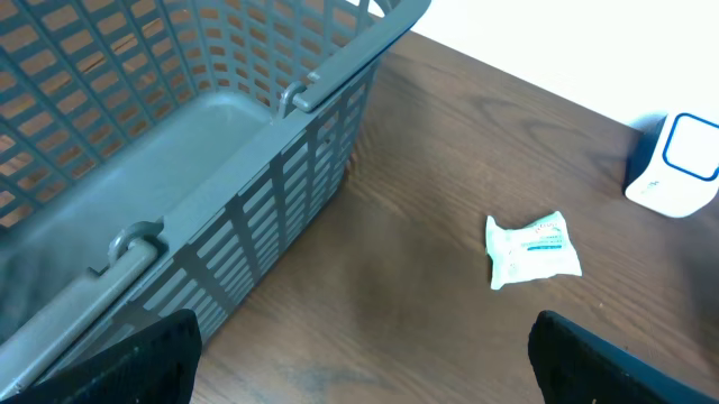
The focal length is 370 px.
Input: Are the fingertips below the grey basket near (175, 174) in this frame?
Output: Yes.
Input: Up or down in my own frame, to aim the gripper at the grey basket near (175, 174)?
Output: It's down in the gripper's frame.
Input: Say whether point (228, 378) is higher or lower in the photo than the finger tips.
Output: Point (228, 378) is lower in the photo.
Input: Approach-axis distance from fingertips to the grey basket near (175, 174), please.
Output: 339 mm from the fingertips.
